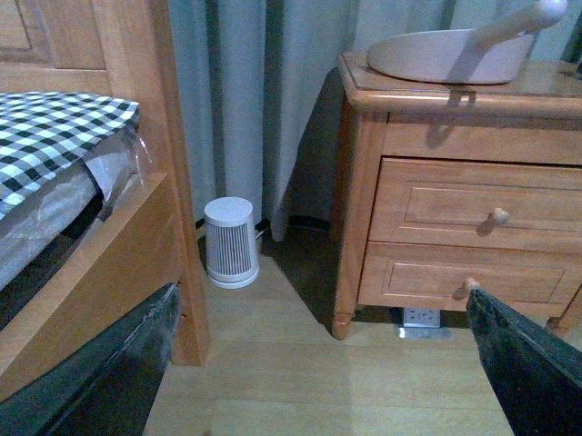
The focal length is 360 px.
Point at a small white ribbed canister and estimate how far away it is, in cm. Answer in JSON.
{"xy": [229, 242], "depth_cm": 84.2}
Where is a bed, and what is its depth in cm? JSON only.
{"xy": [55, 136], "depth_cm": 31.3}
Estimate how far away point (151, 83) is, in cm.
41.0
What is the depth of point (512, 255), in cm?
59.2
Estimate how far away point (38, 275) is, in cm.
29.3
